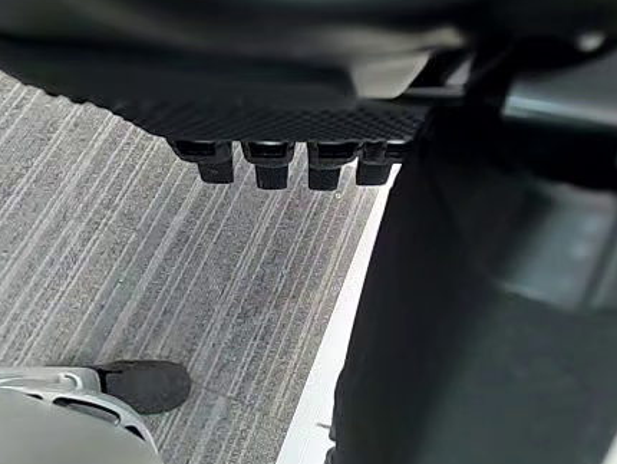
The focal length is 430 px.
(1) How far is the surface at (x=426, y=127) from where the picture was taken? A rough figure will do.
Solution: 66 mm
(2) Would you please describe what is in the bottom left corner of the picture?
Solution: It is a pale, rounded object with cut-out openings, beside a dark rounded shape that may be a shoe.
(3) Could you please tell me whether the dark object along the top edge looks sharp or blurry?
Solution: Rather blurry.
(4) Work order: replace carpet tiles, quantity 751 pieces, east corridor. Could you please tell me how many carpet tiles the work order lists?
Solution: The work order lists 751 pieces.
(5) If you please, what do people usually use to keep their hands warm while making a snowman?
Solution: Gloves or mittens.
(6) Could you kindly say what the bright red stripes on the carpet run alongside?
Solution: The carpet's stripes are light grey, not red.
